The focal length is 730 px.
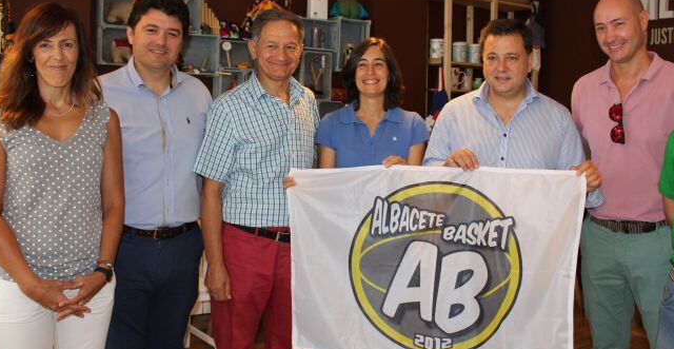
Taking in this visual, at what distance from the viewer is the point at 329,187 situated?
110 inches

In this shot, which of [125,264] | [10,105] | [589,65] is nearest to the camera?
[10,105]

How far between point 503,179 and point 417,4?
4.47 m

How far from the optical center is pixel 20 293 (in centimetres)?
226

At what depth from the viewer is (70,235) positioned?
2.38m

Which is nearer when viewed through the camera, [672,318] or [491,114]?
[672,318]

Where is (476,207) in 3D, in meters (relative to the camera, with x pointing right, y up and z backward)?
(0.52, -0.12, -2.72)

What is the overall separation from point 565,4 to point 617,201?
4947 mm

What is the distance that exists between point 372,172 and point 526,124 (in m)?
0.63

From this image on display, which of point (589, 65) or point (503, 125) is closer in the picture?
point (503, 125)

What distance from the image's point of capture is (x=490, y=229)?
272 cm

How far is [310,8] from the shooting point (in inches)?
250

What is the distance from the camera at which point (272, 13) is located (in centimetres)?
288

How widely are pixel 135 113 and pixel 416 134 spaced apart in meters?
1.08

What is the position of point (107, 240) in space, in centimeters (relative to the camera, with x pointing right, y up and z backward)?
(-78, -23, -252)

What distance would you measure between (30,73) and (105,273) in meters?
0.69

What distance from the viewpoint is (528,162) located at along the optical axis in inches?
110

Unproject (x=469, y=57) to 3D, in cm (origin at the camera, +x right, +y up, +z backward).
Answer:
(128, 113, -705)

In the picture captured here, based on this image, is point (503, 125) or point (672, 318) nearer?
point (672, 318)

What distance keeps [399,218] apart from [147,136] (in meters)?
0.99

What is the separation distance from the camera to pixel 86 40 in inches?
98.4

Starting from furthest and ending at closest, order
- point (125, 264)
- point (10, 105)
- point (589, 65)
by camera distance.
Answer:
point (589, 65)
point (125, 264)
point (10, 105)

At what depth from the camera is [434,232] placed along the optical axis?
2.74m
